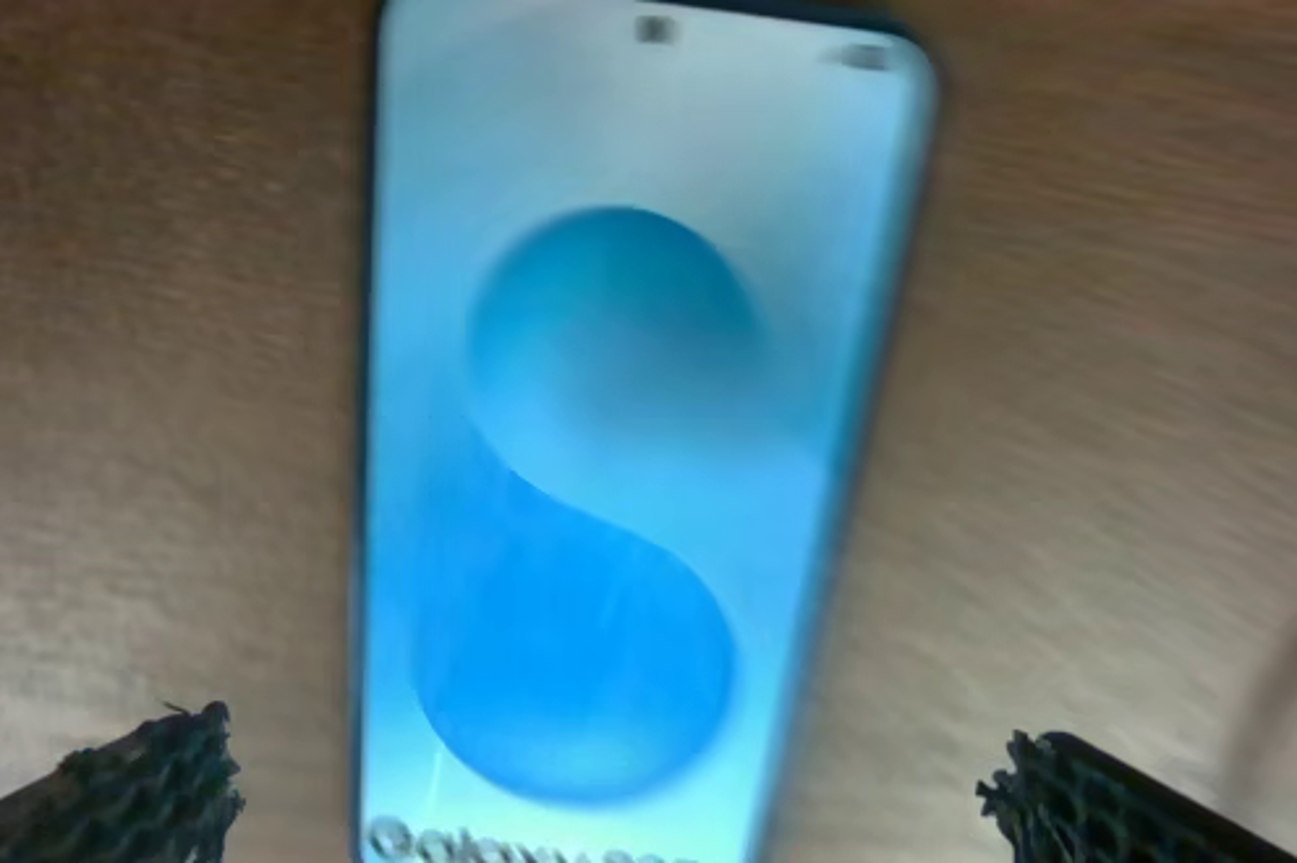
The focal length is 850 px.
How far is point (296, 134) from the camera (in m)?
0.126
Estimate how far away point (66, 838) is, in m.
0.073
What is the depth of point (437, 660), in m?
0.151
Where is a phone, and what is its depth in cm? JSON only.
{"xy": [647, 158], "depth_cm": 12.2}
